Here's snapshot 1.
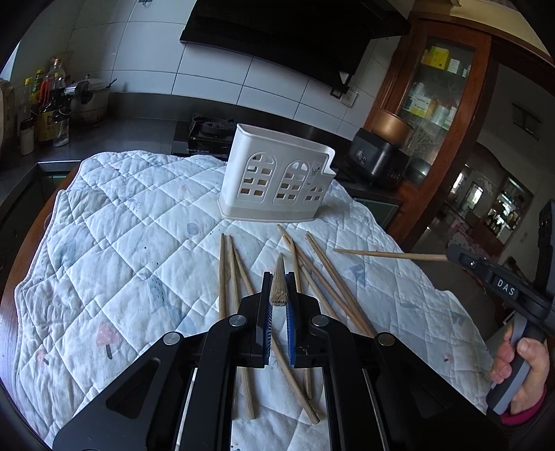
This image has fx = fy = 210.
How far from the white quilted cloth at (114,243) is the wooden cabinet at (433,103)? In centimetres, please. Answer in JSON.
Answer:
{"answer_cm": 149.7}
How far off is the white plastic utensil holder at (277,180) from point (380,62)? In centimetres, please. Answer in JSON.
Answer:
{"answer_cm": 134.4}
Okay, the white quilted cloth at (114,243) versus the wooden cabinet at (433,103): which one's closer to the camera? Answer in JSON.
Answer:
{"answer": "white quilted cloth"}
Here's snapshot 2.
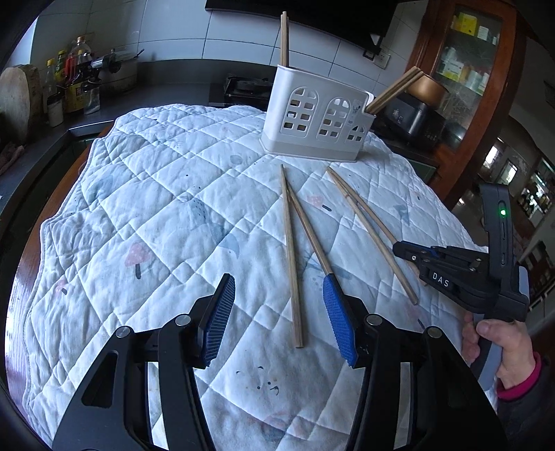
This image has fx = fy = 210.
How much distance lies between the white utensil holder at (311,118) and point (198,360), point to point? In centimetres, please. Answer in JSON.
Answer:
{"answer_cm": 33.3}
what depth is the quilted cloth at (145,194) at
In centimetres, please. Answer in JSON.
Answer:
{"answer_cm": 21.1}
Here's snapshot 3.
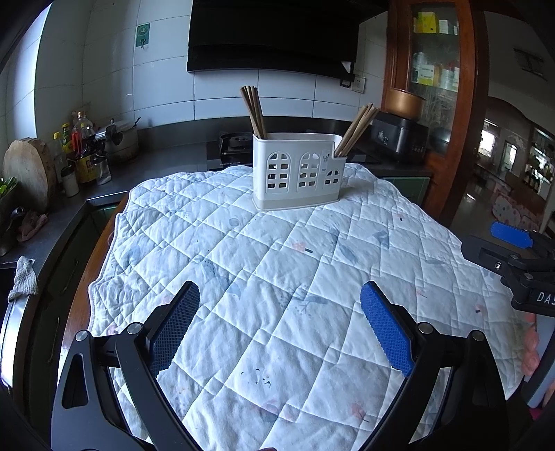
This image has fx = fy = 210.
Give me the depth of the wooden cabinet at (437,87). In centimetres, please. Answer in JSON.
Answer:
{"answer_cm": 78.7}
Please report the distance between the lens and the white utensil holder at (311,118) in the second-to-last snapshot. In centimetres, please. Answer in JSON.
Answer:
{"answer_cm": 30.3}
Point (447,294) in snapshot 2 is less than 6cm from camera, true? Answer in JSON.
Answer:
{"answer": false}
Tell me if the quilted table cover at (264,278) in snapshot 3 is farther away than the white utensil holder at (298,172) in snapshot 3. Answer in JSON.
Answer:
{"answer": false}
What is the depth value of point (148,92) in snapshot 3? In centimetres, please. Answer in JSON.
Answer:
{"answer_cm": 76.3}
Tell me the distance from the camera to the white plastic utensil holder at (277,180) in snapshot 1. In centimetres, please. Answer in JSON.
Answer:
{"answer_cm": 33.1}
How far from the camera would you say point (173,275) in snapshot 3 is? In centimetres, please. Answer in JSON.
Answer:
{"answer_cm": 27.2}
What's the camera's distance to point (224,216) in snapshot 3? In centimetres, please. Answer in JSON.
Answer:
{"answer_cm": 40.1}
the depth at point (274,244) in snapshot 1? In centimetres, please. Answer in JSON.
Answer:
{"answer_cm": 33.1}
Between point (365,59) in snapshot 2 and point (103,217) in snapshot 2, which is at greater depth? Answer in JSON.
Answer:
{"answer": "point (365,59) in snapshot 2"}
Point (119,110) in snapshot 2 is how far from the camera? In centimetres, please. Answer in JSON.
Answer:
{"answer_cm": 43.4}
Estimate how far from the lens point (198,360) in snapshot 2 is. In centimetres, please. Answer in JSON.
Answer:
{"answer_cm": 6.1}
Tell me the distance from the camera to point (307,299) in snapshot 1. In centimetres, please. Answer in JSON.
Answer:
{"answer_cm": 9.6}
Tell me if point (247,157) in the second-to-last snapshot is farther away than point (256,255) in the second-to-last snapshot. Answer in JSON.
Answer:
{"answer": true}
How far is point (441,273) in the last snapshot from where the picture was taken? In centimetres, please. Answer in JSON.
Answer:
{"answer_cm": 29.3}
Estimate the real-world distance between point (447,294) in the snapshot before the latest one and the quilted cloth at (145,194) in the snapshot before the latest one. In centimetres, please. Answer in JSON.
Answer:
{"answer_cm": 32.0}
